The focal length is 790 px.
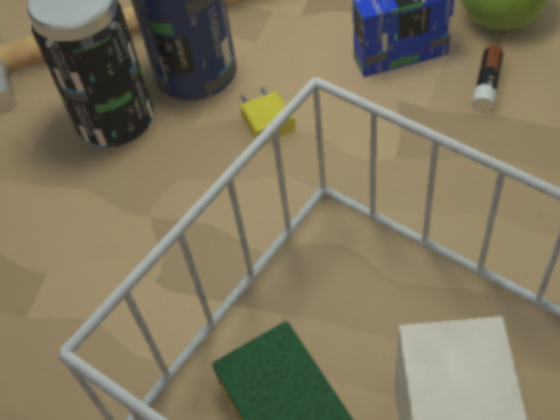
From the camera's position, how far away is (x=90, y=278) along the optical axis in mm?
598

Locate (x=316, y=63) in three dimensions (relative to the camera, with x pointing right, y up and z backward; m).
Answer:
(0.033, 0.132, -0.710)

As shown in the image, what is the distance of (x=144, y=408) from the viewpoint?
399 millimetres

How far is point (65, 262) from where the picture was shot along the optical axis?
0.608m

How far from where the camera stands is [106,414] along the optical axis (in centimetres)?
48.8

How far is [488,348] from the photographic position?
0.438 metres

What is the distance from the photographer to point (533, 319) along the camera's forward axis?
1.786 ft

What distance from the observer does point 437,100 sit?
2.204ft

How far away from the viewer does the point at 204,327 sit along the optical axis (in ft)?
1.826

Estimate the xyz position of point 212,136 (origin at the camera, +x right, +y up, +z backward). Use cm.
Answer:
(-5.7, 6.2, -67.0)

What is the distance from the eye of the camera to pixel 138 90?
0.640m
